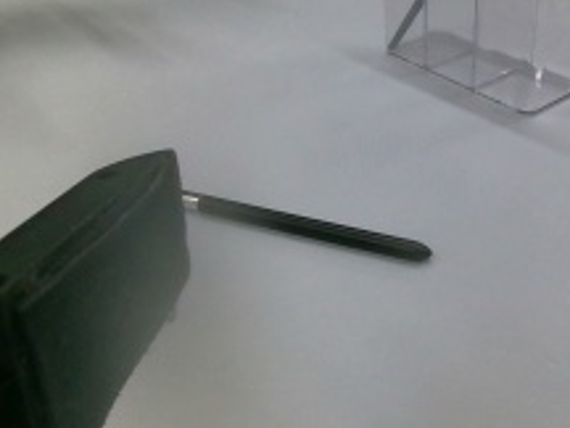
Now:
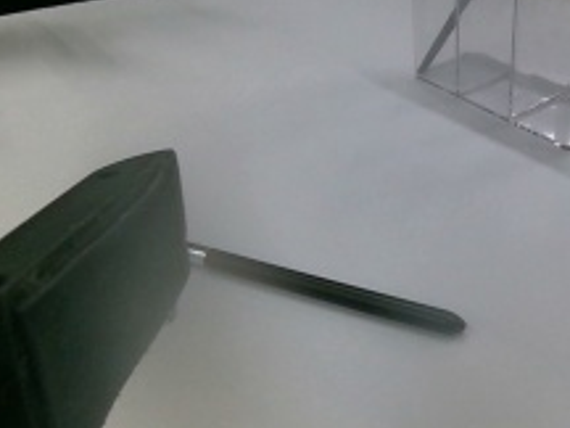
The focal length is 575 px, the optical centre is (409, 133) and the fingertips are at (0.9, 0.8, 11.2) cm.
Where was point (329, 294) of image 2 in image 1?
[306, 229]
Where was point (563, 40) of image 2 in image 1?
[520, 19]
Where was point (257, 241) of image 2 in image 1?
[244, 189]
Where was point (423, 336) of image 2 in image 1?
[392, 263]
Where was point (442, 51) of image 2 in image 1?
[411, 28]
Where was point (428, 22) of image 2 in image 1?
[398, 1]
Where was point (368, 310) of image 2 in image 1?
[341, 242]
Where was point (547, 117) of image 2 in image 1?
[506, 87]
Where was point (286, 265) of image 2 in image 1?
[269, 206]
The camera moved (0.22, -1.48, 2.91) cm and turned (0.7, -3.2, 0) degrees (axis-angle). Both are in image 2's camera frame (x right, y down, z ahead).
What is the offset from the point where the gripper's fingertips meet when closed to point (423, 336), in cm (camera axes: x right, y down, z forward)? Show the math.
In image 1: (392, 263)
Lens distortion: small
Corrected for the turn = (392, 263) rotated by (-0.7, 3.2, 0) degrees = (424, 270)
Shift in y = 270 - 336 = -66 px
Pixels from centre = 270 - 133 = 137 px
Depth = (focal length * move down - pixels from centre * move ahead) / shift = (575 * (-1.48) - 137 * 2.91) / (-66) = (-851 - 398.67) / (-66) = -1249.67 / (-66) = 18.9 cm
Right of the camera = (x - centre x) * depth / focal length = (423 - 409) * 18.9 / 575 = 0.5 cm
Down from the camera = (y - centre y) * depth / focal length = (336 - 133) * 18.9 / 575 = 6.7 cm
Offset = (right, down, depth) - fingertips = (0.5, 6.7, 18.9) - (0.9, 0.8, 11.2) = (-0.4, 5.9, 7.7) cm
Between the fingers? no
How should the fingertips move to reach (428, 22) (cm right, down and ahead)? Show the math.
In image 1: (398, 1)
Lens distortion: small
Corrected for the turn = (398, 1) rotated by (-0.7, 3.2, 0) degrees = (430, 8)
Shift in y = 8 - 22 = -14 px
Pixels from centre = 8 - 133 = -125 px
Depth = (focal length * move down - pixels from centre * move ahead) / shift = (575 * (-1.48) - (-125) * 2.91) / (-14) = (-851 - (-363.75)) / (-14) = -487.25 / (-14) = 34.8 cm
Right of the camera = (x - centre x) * depth / focal length = (428 - 409) * 34.8 / 575 = 1.1 cm
Down from the camera = (y - centre y) * depth / focal length = (22 - 133) * 34.8 / 575 = -6.7 cm
Offset = (right, down, depth) - fingertips = (1.1, -6.7, 34.8) - (0.9, 0.8, 11.2) = (0.2, -7.5, 23.6) cm
Between the fingers? no
